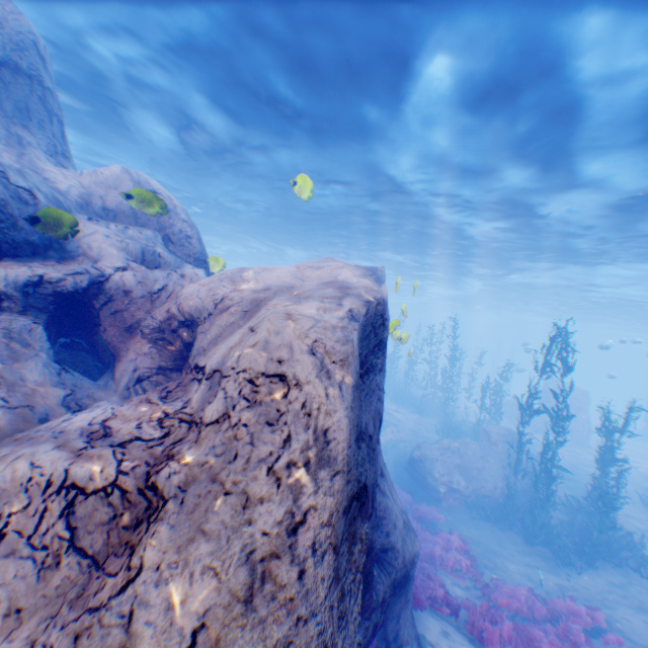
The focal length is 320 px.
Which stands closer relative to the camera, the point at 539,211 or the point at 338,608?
the point at 338,608

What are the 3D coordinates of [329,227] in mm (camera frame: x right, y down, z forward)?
(417, -7232, 24234)

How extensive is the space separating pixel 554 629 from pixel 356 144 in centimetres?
1552

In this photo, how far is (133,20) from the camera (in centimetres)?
873

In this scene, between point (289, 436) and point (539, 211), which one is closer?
point (289, 436)

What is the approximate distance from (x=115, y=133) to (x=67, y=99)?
2266 millimetres

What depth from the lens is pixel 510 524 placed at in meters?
13.5

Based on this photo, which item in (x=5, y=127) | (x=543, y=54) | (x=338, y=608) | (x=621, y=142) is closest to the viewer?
(x=338, y=608)

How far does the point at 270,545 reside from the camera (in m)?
2.26

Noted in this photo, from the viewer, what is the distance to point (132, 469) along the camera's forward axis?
2730 millimetres

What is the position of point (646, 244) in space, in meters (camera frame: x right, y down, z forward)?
(16.47, -4.06, 16.55)

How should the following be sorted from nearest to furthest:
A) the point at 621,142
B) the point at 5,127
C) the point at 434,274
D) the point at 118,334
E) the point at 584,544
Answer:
the point at 118,334, the point at 5,127, the point at 621,142, the point at 584,544, the point at 434,274

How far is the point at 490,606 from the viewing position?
7598 mm

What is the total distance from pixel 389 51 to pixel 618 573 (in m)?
17.6

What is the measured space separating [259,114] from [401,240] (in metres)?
14.7

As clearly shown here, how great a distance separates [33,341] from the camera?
14.8 feet

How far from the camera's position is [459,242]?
72.0 feet

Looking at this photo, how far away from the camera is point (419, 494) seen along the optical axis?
51.6 feet

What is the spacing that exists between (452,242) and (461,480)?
14906 mm

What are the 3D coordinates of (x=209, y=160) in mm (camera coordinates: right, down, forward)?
(-5891, -8383, 16609)

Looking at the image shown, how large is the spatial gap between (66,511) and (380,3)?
33.1ft

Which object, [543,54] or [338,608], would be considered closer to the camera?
[338,608]

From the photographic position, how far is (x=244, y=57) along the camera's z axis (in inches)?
364
